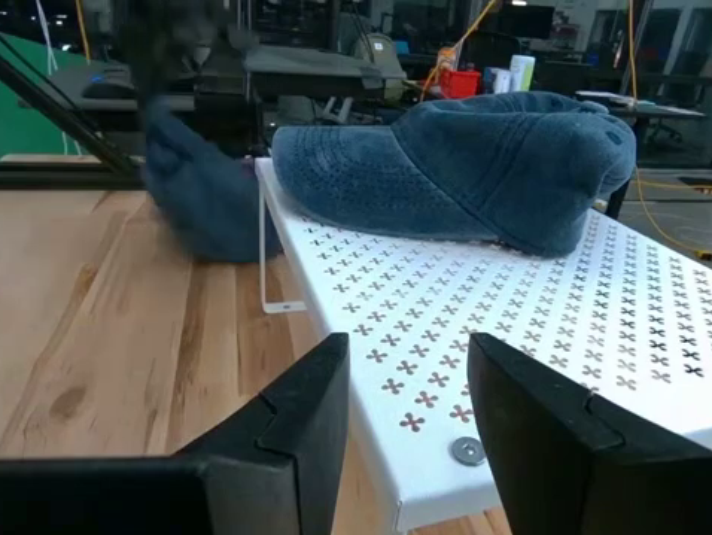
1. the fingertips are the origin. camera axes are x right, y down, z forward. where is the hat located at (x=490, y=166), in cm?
(5.3, -7.3, 14.3)
